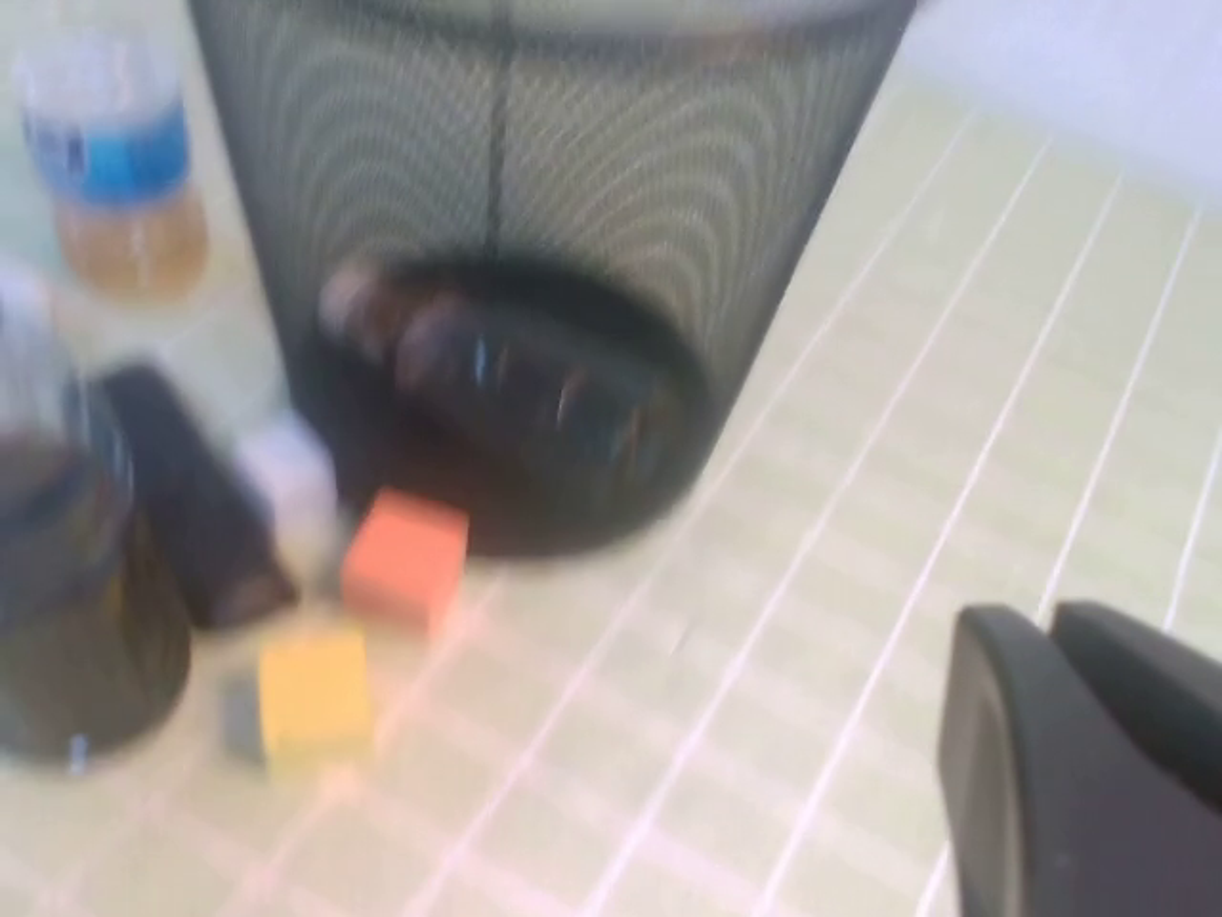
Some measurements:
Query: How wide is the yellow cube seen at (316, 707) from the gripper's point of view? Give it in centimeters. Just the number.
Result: 3.5
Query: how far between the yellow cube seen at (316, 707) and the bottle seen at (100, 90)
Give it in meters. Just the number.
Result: 0.258
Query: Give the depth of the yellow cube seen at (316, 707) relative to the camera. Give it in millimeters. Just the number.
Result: 383
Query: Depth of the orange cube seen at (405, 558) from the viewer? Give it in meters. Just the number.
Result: 0.426
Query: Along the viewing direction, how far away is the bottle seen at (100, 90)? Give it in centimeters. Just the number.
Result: 45.4
